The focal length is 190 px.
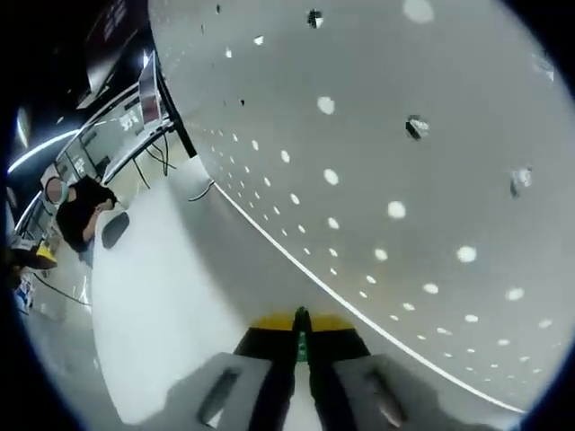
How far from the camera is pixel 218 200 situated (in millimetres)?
285

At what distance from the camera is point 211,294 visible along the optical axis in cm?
18.1

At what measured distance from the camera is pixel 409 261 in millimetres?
69

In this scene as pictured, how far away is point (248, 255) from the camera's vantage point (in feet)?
0.688

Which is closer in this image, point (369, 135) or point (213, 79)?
point (369, 135)

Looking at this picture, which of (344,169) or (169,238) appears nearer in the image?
(344,169)

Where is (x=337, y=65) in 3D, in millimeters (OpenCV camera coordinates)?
(11, -44, 40)

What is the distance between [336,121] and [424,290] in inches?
3.18

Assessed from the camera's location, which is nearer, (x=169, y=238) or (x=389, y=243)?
(x=389, y=243)

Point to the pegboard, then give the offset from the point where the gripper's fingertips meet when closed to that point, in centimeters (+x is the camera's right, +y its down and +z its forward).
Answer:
[404, 180], offset (2.1, -6.8, -7.7)

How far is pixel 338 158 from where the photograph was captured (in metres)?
0.067

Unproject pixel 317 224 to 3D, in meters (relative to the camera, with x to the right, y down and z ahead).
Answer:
(0.011, 0.003, 0.115)

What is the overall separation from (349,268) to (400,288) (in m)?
0.037

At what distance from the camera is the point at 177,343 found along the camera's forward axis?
14.3 cm

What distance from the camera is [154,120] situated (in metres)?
0.419

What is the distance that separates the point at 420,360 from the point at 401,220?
14.7 cm

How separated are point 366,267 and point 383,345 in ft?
0.303

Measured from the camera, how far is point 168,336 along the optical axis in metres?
0.148

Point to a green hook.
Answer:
(301, 328)
